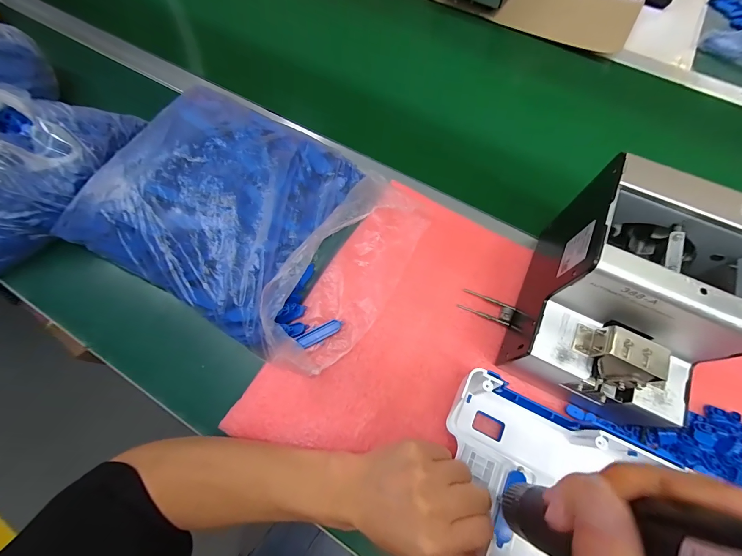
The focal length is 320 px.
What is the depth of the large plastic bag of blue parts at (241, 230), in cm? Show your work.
Endpoints: (116, 153), (381, 309)
Physical size ≈ 35.2 cm
Size in pixels = √((381 − 116)² + (309 − 153)²) = 308 px
Depth = focal length × physical size ÷ size in pixels = 320 × 35.2 ÷ 308 = 36.6 cm
